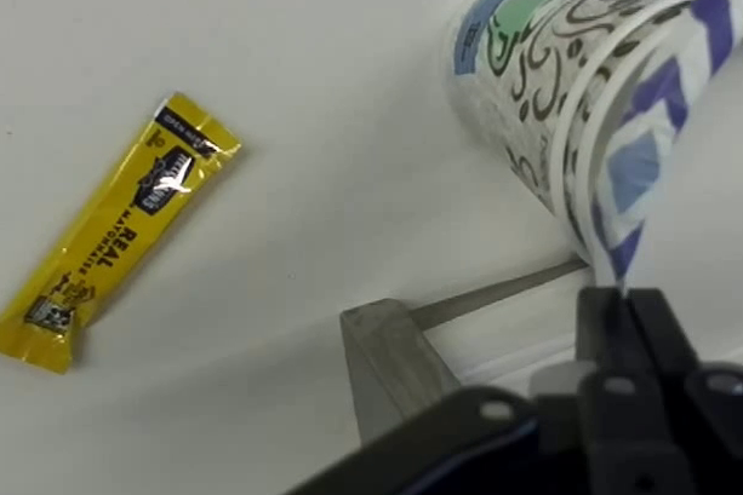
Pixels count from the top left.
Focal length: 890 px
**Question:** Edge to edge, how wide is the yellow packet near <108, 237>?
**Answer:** 27mm

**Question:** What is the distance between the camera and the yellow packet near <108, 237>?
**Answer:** 308mm

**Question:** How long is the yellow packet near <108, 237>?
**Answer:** 109mm

